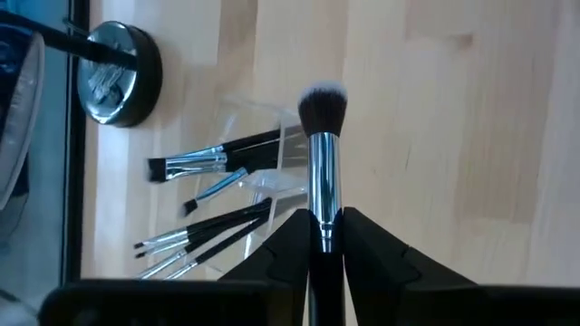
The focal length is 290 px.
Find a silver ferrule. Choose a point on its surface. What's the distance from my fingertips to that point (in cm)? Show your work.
Where the fingertips would meet: pixel (319, 217), depth ≈ 11.0 cm
Silver ferrule: pixel (324, 203), depth ≈ 9.4 cm
Forward = object depth − fingertip depth = 9.4 − 11.0 = -1.6 cm
Right of the fingertips ≈ 0.0 cm
Down from the fingertips ≈ -0.7 cm
Total distance = √(forward² + right² + down²) = √((-1.6)² + 0.0² + (-0.7)²) = 1.7 cm
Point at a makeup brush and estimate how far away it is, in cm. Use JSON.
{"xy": [323, 100], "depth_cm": 10.4}
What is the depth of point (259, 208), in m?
0.239
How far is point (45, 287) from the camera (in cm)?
44.5
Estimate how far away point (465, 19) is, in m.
0.210
